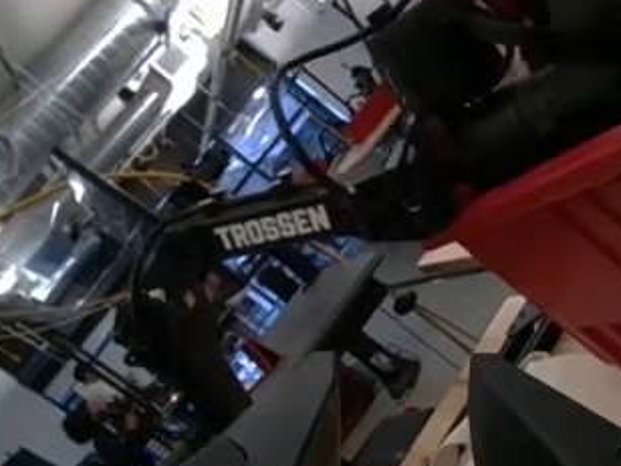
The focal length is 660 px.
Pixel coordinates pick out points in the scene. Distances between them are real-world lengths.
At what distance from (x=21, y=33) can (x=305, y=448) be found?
447.8 cm

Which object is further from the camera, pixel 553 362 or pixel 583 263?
pixel 553 362

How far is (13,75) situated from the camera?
13.904 feet

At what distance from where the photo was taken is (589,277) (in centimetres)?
42.2

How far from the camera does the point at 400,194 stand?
1.420ft

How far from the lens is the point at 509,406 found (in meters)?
0.085

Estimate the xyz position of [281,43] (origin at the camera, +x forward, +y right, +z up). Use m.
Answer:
(6.002, -0.250, 1.676)

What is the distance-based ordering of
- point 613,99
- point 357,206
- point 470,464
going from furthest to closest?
point 470,464 > point 357,206 > point 613,99

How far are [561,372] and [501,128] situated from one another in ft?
0.932

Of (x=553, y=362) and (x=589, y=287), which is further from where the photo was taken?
(x=553, y=362)

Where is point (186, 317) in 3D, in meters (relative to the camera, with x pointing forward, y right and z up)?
(0.537, -0.099, -0.069)

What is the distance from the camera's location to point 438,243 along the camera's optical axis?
1.560 ft

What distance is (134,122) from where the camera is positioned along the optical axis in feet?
18.841

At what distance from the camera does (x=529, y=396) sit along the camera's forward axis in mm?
86

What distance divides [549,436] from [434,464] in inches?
23.98

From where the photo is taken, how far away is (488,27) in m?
0.380

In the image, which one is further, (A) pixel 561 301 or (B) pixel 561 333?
(B) pixel 561 333

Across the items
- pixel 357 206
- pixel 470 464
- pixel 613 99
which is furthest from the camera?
pixel 470 464

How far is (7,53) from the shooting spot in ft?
13.178

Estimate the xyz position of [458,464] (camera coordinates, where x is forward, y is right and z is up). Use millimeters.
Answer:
(612, 141, -220)

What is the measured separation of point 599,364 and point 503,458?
1.691 ft

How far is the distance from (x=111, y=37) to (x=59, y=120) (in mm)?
661

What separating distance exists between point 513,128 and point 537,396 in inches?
13.07
